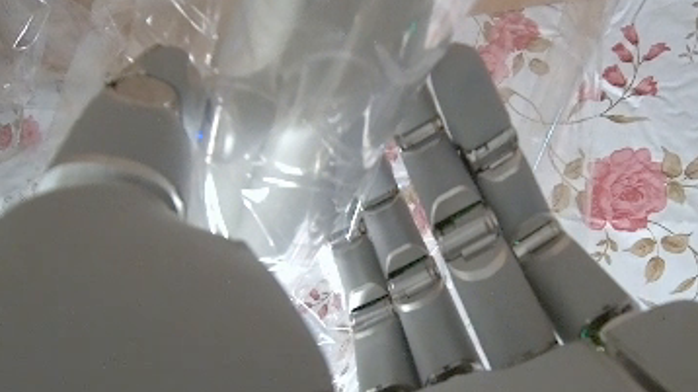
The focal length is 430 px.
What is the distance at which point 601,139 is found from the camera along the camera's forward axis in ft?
1.469

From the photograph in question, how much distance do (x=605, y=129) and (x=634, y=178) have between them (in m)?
0.057

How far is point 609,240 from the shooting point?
42.6 centimetres

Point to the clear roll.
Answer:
(346, 18)

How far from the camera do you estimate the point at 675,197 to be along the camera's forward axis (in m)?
0.406

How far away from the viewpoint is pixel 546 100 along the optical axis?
1.576ft

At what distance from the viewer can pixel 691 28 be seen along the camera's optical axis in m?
0.436

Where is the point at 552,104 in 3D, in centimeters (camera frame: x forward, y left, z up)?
(47.6, -22.7, 9.1)

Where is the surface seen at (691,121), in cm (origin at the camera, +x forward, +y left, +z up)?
(41.5, -34.3, 6.8)

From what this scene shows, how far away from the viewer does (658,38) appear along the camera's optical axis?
1.465ft

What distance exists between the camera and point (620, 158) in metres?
0.435

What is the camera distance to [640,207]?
0.419 meters

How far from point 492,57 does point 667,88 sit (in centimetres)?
18.5

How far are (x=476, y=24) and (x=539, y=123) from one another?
0.135 metres
